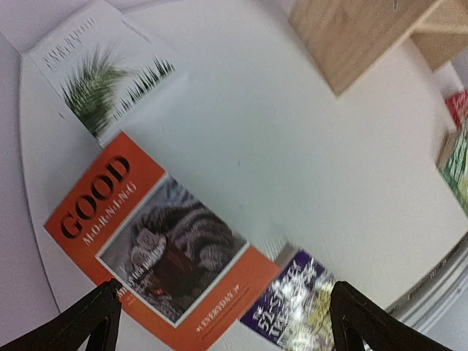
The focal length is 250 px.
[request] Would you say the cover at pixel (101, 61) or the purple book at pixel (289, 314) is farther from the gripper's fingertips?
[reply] The cover
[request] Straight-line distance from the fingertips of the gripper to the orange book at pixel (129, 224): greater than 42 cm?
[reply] No
